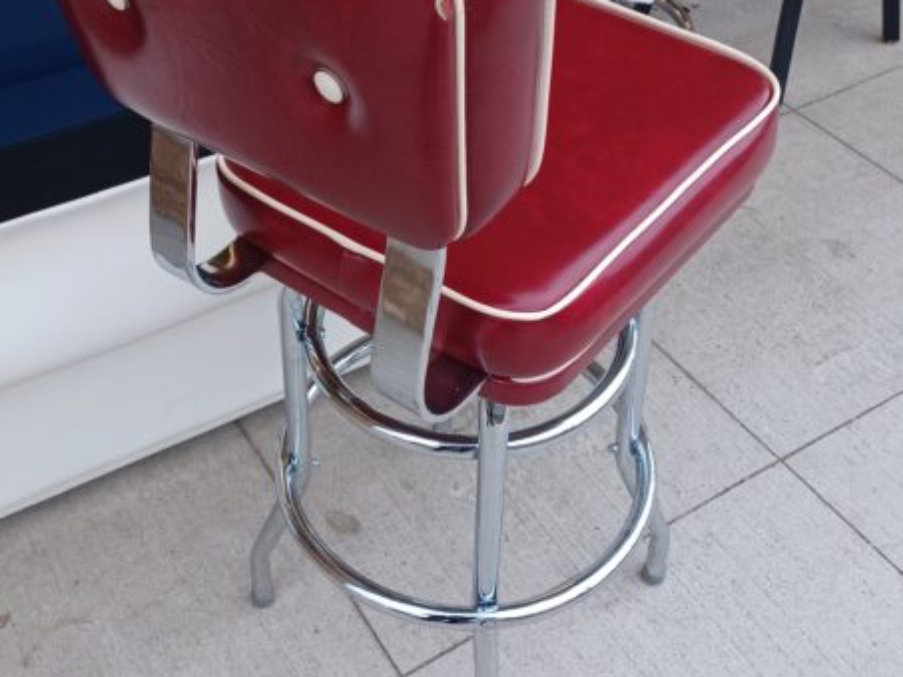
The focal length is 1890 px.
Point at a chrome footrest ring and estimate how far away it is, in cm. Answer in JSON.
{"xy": [465, 449], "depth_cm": 198.4}
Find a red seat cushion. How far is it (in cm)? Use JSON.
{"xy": [575, 214], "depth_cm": 177.3}
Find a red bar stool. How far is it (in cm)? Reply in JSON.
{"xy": [385, 122], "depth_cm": 143.4}
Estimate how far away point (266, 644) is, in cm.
239.5
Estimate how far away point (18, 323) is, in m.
2.279
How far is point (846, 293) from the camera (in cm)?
293.3
